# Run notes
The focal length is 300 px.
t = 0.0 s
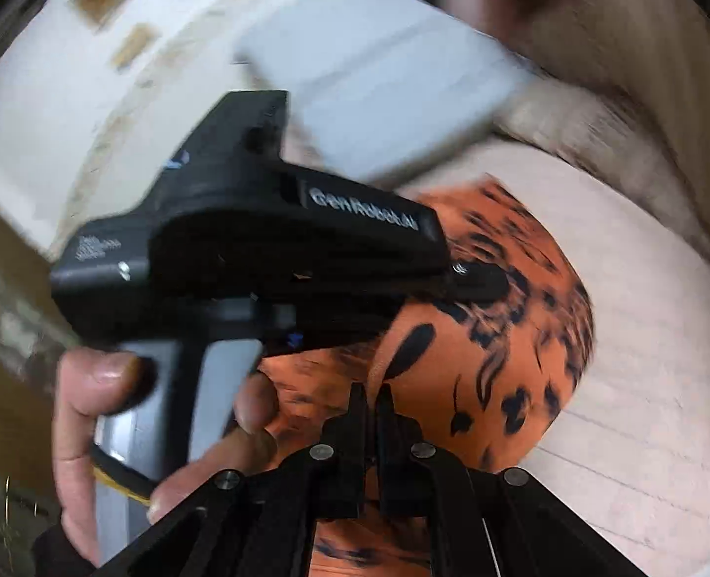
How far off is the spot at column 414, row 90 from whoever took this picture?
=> 347 millimeters.
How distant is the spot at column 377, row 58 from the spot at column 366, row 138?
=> 134 millimeters.
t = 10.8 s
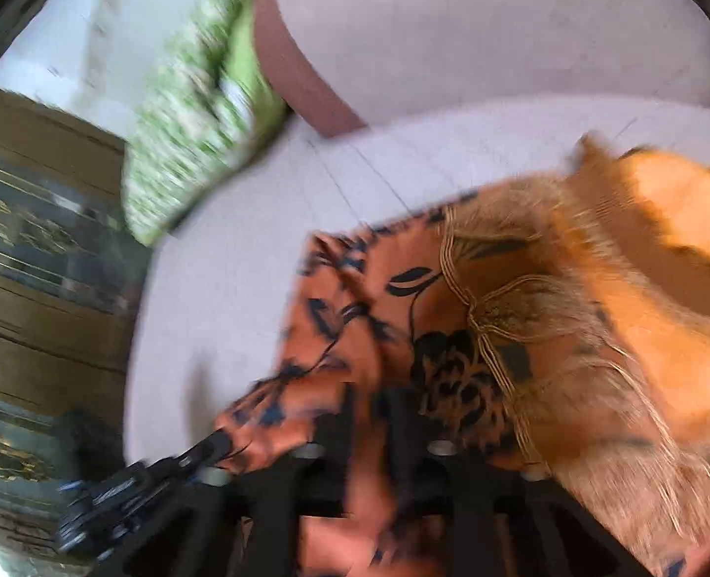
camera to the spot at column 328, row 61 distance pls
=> 186 millimeters.
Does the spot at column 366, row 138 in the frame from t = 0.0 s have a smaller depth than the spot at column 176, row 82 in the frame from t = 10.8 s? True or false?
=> False.
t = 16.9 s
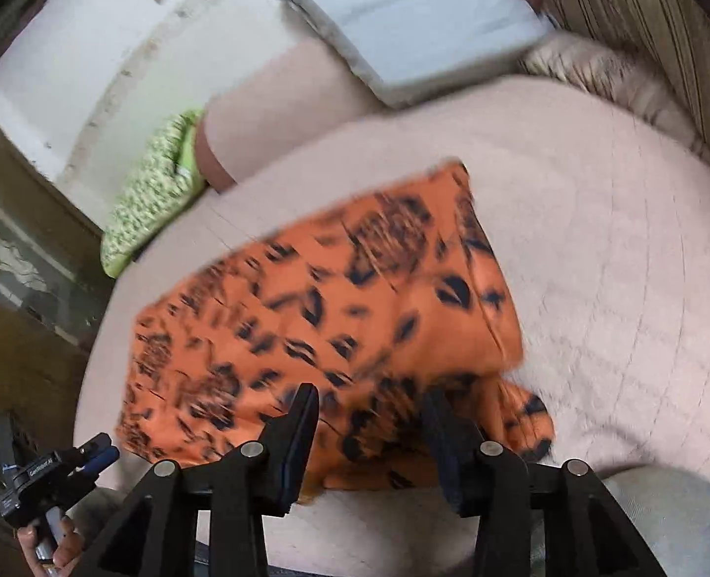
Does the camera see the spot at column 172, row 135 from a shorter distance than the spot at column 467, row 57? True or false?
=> False.
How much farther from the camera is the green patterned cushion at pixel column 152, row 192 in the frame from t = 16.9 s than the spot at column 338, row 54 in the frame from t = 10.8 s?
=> 477 millimeters.
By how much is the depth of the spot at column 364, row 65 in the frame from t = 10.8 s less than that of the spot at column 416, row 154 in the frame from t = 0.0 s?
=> 202 millimeters.
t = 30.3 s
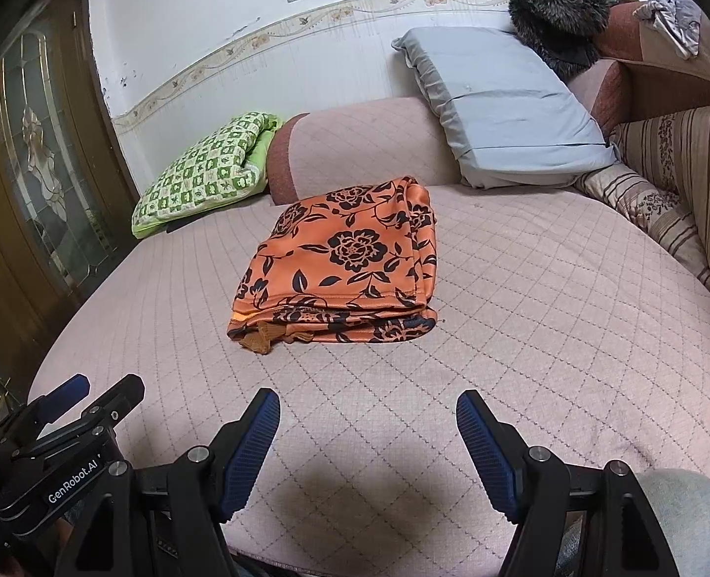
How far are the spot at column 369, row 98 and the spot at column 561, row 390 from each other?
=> 963 millimeters.
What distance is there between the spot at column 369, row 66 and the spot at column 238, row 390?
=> 959 millimeters.
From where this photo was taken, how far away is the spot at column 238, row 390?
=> 281 millimeters.
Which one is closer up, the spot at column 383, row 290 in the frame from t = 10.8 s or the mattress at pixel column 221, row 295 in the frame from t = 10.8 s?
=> The spot at column 383, row 290 in the frame from t = 10.8 s.
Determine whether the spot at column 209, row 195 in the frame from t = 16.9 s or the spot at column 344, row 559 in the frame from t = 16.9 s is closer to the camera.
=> The spot at column 344, row 559 in the frame from t = 16.9 s.
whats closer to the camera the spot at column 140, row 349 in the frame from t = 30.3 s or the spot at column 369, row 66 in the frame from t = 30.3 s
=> The spot at column 140, row 349 in the frame from t = 30.3 s.
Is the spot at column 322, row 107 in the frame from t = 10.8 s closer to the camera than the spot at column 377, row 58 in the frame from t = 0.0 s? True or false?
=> True.
